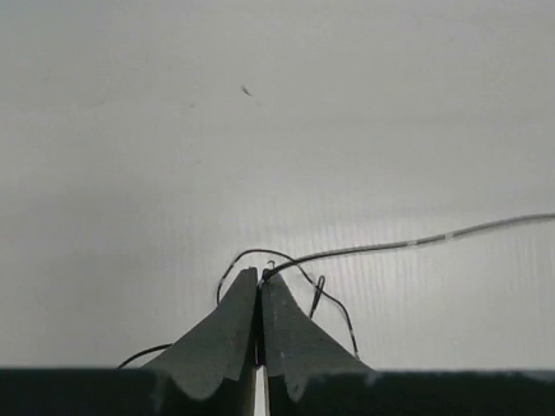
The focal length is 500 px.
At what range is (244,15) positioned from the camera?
304 mm

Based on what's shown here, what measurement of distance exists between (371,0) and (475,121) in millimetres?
100

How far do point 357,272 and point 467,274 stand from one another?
0.07m

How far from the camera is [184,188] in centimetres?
28.8

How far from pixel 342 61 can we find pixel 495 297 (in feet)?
0.57

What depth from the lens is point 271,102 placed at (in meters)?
0.30

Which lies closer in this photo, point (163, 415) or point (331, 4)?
point (163, 415)

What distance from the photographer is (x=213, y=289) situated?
285 mm

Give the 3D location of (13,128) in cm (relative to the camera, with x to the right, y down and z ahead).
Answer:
(-15.3, -4.6, 27.8)

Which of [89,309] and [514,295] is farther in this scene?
[514,295]

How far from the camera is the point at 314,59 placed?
30.7cm

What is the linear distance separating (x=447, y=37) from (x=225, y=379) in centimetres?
30.7

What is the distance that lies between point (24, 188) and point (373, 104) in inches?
8.31

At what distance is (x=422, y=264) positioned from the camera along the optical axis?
0.30 metres

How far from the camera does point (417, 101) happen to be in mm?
314

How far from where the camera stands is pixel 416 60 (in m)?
0.32

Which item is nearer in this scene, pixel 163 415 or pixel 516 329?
pixel 163 415

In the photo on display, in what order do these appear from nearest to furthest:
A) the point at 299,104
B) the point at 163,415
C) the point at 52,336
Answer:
1. the point at 163,415
2. the point at 52,336
3. the point at 299,104

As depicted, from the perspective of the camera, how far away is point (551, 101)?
327 mm

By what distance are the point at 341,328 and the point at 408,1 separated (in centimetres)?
20.9

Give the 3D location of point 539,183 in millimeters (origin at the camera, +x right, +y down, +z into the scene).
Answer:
(164, -15, 320)

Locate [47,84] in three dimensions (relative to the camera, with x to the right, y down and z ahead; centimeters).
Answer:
(-13.5, -7.1, 28.4)

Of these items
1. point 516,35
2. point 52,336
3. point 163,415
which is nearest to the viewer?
point 163,415
